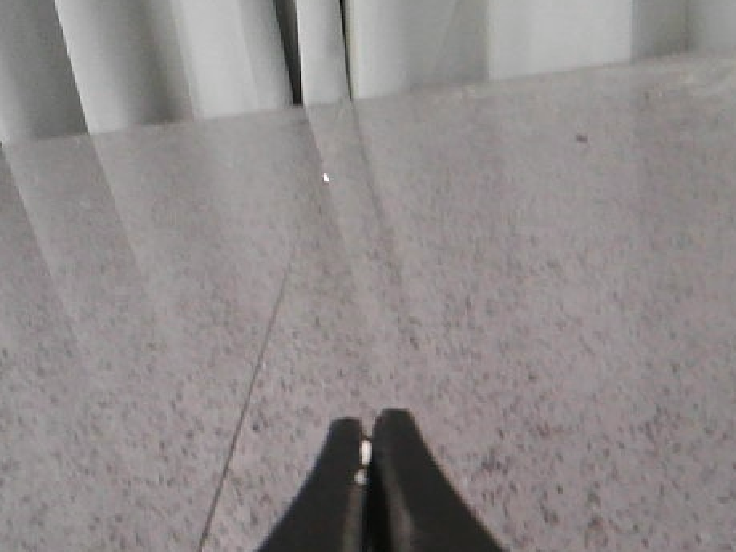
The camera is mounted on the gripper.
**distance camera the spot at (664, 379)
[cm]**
26.4 cm

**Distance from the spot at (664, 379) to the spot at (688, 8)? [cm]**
49.2 cm

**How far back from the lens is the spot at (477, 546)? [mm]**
79 mm

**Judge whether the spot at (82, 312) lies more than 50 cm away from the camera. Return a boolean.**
false

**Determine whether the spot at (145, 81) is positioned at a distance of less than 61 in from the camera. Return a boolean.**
true

